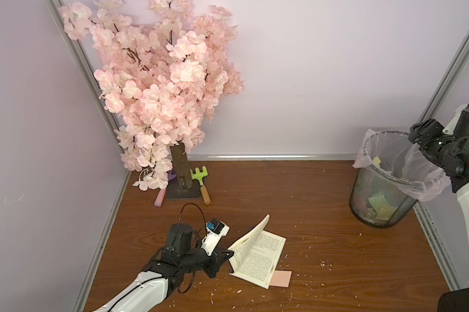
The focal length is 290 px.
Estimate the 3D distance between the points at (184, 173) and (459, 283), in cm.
100.0
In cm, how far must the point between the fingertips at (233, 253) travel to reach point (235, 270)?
7.1
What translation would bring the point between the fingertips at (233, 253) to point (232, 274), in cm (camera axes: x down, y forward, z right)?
7.8, 4.9, -0.4
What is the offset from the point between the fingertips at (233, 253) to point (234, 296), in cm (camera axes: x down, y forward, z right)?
13.5, 1.9, 0.4
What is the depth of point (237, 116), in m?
1.388
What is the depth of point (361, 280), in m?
0.898
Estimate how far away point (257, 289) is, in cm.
87.8
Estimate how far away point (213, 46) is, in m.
0.809
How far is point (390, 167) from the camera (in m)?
1.029
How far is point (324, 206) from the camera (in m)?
1.075
